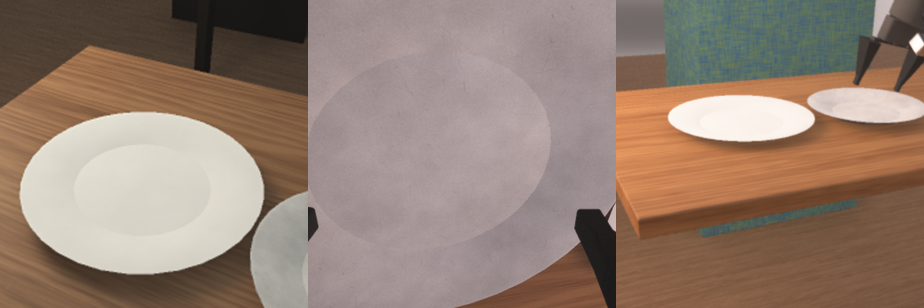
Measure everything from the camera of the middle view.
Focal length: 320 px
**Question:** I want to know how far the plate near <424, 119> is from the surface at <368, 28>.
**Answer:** 49 millimeters

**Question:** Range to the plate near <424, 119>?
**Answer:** 156 millimeters

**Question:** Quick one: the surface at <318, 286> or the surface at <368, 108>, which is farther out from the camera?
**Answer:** the surface at <318, 286>

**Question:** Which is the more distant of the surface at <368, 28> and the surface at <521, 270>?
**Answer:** the surface at <521, 270>

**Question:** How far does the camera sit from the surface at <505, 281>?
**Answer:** 231 millimeters

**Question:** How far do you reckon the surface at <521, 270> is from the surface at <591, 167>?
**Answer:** 92 millimeters

